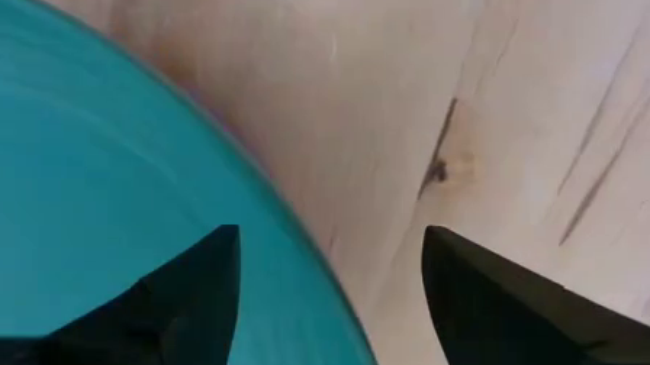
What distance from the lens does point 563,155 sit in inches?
6.49

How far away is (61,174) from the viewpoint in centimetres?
15.2

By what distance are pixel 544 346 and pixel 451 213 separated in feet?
0.373

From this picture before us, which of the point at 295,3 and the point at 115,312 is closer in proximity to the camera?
the point at 115,312

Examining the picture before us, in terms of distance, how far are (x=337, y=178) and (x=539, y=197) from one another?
0.230 ft

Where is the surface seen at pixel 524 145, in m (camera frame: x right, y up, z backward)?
(0.066, 0.013, -0.165)

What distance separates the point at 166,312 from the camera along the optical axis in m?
0.063

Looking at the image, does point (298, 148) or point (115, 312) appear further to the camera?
point (298, 148)

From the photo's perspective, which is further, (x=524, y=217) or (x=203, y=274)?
(x=524, y=217)

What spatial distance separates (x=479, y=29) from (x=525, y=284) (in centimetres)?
10.1

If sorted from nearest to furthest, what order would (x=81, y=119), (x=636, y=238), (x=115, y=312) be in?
(x=115, y=312) < (x=81, y=119) < (x=636, y=238)

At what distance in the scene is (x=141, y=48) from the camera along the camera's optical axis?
0.553ft

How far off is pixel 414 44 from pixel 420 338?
11.9 centimetres

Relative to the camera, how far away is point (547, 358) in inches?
2.57

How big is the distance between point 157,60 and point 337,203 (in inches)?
3.44

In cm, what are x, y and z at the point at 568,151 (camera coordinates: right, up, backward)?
(8.0, 1.1, -16.4)

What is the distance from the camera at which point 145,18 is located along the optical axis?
164 millimetres

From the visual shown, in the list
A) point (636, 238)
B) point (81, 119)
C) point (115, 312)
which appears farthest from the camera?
point (636, 238)

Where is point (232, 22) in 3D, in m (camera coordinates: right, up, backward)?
(-0.033, 0.057, -0.161)

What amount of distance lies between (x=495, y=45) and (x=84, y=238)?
0.509ft

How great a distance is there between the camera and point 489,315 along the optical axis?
7.8 centimetres

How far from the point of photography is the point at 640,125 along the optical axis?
0.520ft

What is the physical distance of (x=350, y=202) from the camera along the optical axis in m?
0.181
